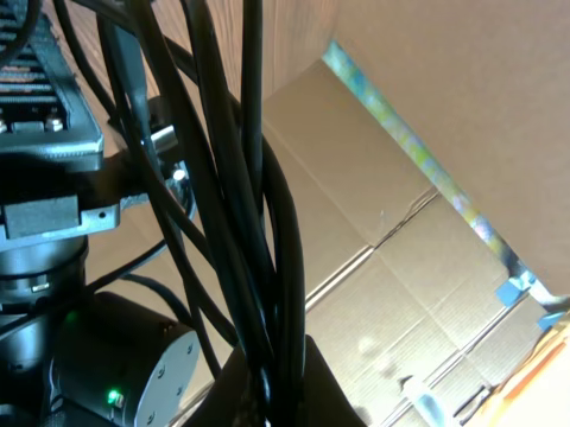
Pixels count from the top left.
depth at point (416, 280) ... 0.889 meters.
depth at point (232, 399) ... 0.062 meters.
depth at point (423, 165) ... 0.925 meters.
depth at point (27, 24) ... 0.146 meters.
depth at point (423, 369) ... 0.859 meters.
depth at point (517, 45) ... 0.524 meters.
